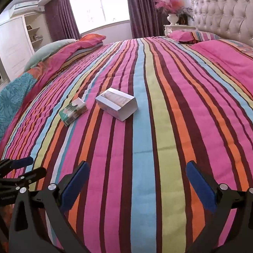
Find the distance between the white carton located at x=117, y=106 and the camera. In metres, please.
around 0.21 m
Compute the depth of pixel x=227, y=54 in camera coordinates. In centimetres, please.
around 30 cm
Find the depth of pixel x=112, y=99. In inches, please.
around 9 in
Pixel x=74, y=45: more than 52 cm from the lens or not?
yes
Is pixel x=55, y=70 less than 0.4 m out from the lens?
no
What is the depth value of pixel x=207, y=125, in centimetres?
around 18 cm
